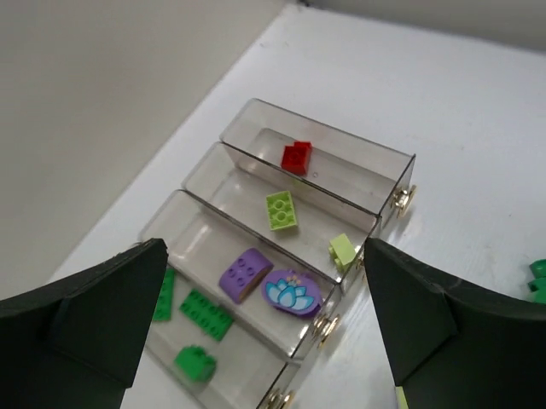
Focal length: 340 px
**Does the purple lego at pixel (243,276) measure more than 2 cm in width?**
Yes

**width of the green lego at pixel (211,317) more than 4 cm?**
No

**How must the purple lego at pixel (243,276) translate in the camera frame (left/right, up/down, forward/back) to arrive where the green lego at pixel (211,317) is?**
Left 3.7 cm, down 4.6 cm, back 0.0 cm

